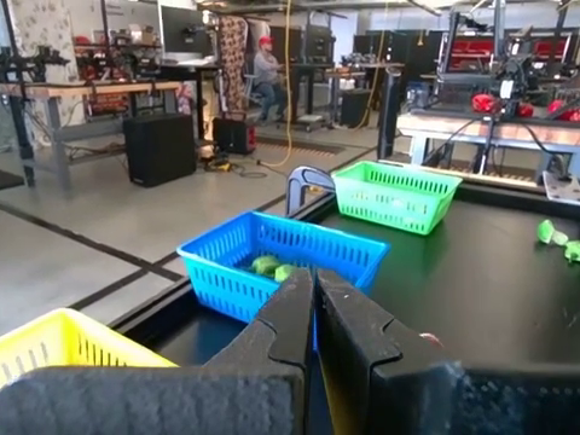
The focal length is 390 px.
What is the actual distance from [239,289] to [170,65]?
4.349m

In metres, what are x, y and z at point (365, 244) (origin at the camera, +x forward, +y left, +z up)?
(0.354, -0.068, -0.025)

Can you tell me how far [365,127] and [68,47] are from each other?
3.886 meters

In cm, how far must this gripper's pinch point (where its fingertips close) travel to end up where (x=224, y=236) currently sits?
27.5

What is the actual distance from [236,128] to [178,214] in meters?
1.862

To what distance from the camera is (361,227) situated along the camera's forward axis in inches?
20.53

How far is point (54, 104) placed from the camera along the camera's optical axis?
314.8cm

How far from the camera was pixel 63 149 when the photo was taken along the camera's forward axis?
325.4 centimetres

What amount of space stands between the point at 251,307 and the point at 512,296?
255 mm

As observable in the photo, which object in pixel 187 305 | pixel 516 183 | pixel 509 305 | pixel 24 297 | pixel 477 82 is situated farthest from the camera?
pixel 477 82

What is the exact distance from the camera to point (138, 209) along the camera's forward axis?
2.989 m

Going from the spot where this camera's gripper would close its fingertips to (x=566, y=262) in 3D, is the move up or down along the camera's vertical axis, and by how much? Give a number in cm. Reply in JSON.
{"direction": "down", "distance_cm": 3.1}

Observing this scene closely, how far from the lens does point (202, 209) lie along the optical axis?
3023 millimetres

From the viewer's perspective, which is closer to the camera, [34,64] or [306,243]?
[306,243]

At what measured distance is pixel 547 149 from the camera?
141.0 cm

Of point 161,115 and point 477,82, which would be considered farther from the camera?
point 161,115

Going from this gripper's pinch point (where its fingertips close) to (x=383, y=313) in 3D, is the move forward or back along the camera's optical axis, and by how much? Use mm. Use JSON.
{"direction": "back", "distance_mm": 33}

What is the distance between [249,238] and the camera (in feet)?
1.341

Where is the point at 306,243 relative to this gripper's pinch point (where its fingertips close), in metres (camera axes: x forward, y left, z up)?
(0.275, -0.008, -0.006)

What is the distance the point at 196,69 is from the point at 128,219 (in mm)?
2160

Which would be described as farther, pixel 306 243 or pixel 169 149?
pixel 169 149

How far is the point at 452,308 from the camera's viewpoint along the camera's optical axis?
0.358m

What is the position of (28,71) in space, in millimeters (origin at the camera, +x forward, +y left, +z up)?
(3319, 2273, 1264)

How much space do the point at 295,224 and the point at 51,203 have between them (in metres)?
3.303

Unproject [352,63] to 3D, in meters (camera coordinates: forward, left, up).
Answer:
(5.047, -0.795, 1.975)

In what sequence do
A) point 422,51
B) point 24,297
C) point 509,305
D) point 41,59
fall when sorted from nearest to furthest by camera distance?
point 509,305
point 24,297
point 41,59
point 422,51

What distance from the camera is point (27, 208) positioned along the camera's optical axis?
2.947 meters
